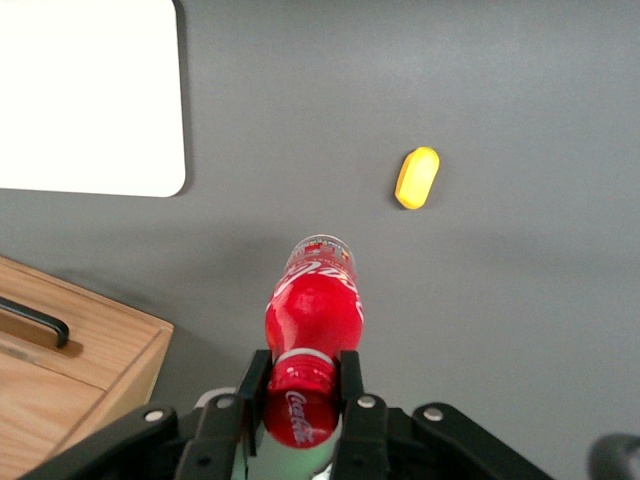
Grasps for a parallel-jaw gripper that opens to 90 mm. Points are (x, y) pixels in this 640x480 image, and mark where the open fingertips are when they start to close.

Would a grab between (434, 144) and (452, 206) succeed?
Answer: No

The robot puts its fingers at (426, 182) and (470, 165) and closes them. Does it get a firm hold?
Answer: No

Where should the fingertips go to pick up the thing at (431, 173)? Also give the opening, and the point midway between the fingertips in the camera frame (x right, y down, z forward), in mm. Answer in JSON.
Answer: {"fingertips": [[401, 206], [427, 143]], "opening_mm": 90, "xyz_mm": [120, -87, 521]}

